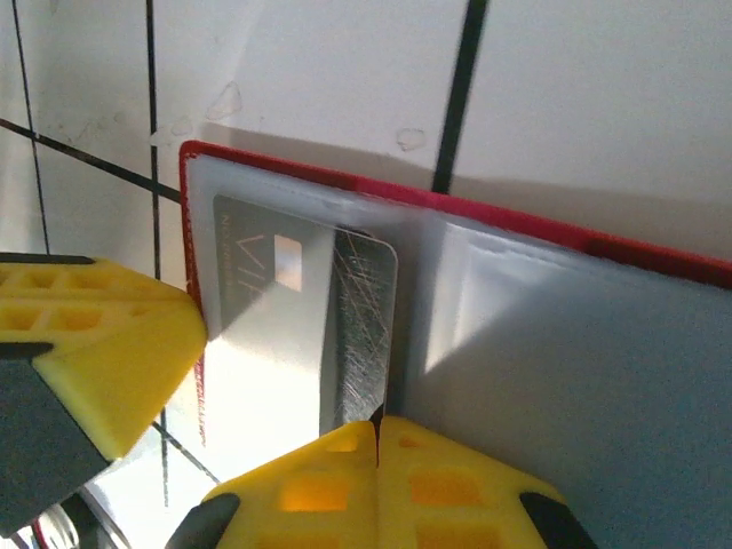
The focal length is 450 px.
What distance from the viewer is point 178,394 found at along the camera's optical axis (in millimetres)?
165

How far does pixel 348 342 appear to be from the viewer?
0.300 feet

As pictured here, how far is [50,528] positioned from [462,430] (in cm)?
34.2

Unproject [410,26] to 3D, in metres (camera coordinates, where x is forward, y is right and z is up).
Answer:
(0.080, 0.008, 0.045)

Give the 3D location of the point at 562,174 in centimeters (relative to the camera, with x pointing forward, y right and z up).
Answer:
(7.0, 3.1, 1.6)

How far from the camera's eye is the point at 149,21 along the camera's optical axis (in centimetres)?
12.6

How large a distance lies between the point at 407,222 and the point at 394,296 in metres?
0.013

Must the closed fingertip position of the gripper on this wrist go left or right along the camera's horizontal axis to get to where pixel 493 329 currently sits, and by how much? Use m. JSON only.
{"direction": "right", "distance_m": 0.018}

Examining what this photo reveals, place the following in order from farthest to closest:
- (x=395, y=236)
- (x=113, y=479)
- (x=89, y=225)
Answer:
(x=113, y=479)
(x=89, y=225)
(x=395, y=236)

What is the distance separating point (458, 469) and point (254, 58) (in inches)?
3.82

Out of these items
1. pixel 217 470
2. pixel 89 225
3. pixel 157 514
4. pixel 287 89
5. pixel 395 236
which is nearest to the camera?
pixel 395 236

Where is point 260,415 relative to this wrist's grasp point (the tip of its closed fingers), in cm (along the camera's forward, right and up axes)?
(3.0, -3.1, -0.3)

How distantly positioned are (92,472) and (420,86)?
0.116m

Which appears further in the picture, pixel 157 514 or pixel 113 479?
pixel 113 479

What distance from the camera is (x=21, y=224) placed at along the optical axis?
230mm

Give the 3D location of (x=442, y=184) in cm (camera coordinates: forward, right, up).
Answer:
(8.3, 1.4, 1.7)

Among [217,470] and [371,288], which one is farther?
[217,470]

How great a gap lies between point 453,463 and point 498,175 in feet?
0.157

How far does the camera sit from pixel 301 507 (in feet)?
0.233

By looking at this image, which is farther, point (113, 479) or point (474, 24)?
point (113, 479)

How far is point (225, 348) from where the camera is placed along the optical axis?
4.89 inches

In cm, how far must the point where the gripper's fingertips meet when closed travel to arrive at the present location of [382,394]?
1.3

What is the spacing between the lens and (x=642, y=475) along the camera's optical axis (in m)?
0.063

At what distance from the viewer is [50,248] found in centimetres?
21.2

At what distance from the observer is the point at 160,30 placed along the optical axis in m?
0.124

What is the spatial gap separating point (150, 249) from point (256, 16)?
0.088 metres

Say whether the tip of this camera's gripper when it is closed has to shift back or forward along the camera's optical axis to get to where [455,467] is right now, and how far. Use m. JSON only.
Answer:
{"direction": "back", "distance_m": 0.022}
